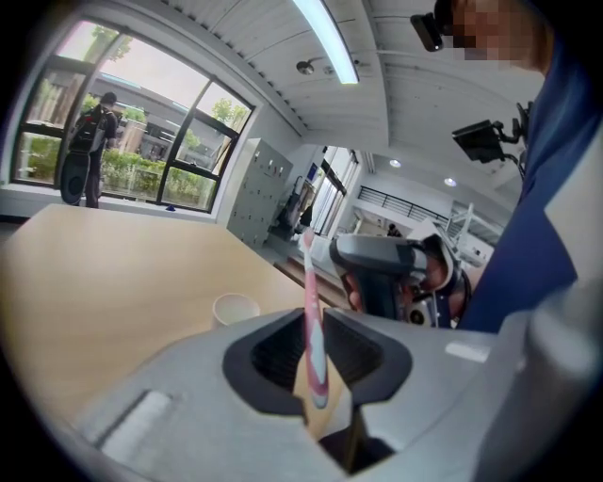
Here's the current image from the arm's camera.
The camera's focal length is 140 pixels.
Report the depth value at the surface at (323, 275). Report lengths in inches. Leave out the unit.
89.9

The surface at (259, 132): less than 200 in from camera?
yes

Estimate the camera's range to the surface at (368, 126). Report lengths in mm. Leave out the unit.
1891

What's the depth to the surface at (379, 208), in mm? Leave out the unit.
5265

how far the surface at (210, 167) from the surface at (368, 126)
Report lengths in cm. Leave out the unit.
272.2

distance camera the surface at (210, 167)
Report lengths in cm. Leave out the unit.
195.8

